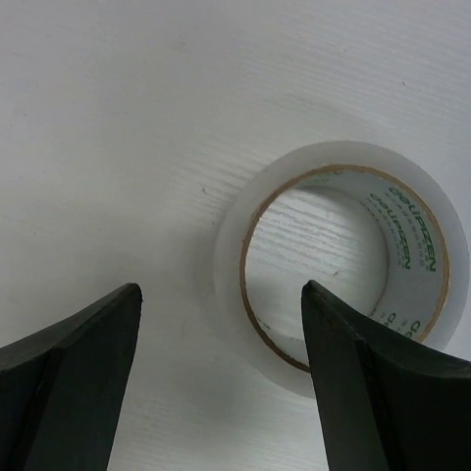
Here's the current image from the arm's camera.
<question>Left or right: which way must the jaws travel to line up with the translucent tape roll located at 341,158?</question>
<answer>I'm going with right.</answer>
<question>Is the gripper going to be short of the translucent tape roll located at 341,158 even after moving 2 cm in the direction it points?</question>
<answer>Yes.</answer>
